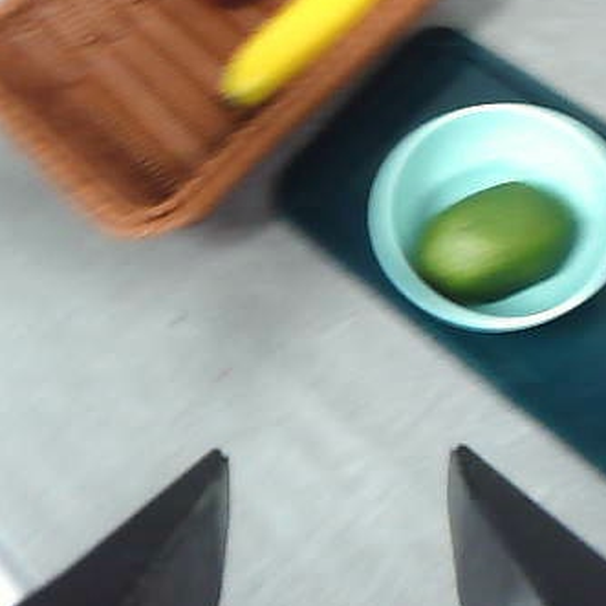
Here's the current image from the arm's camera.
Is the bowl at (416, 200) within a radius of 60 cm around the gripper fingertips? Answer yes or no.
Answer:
yes
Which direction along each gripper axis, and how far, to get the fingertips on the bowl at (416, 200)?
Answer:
right 4.3 cm, down 4.9 cm, forward 32.3 cm
